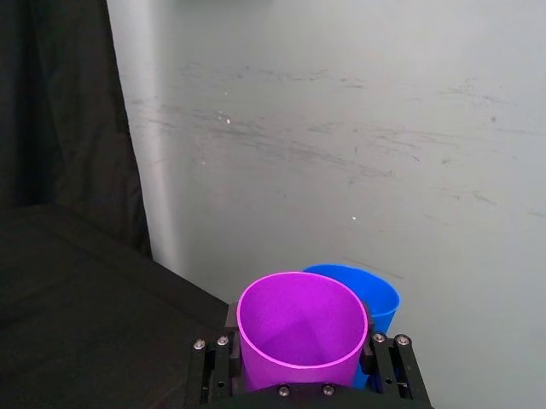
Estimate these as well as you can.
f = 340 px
[request] Out of point (86, 177) and point (303, 317), which one is the farther away?
[reply] point (86, 177)
[request] Compute the depth of point (252, 235) in camera coordinates. Round it.
[reply] around 32 inches
[request] Report the depth value at point (514, 329). Round it.
[reply] around 21 inches
[request] In the actual world, point (62, 68) is how far from point (303, 317)? Round it.
[reply] around 31 inches
[request] When you look at this picture and think about how far things are from the camera, which would you say is nearer, point (277, 256) or point (309, 88)?
[reply] point (309, 88)
[request] Taking depth into account, what's the distance between point (309, 88) and point (252, 235)? Round it.
[reply] around 15 inches
